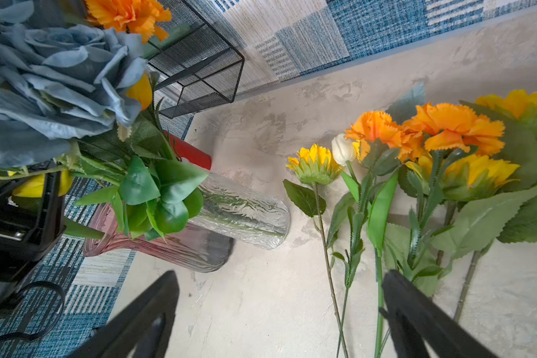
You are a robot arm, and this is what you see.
In camera coordinates, the white tulip has a depth of 32cm.
From the current fingertip position, the orange carnation is reached by moving 14cm to the left, 12cm up and 17cm forward.
Relative to my fingers, the white tulip is on my right.
The pink fluted vase sits 35cm from the camera.
The TCP must translate sideways to align with the pink fluted vase, by 20cm to the left.
